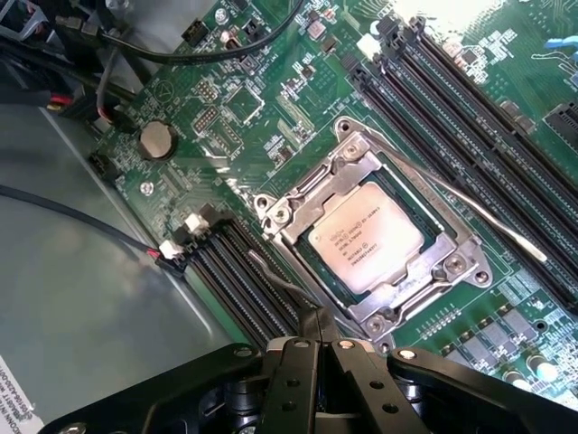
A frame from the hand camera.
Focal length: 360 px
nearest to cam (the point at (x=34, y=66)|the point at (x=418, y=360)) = point at (x=418, y=360)
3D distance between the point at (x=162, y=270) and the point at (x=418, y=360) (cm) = 13.9
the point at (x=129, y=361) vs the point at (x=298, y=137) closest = point at (x=129, y=361)
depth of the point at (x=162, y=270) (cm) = 19.1
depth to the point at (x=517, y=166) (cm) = 15.0
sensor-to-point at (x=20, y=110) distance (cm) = 18.8
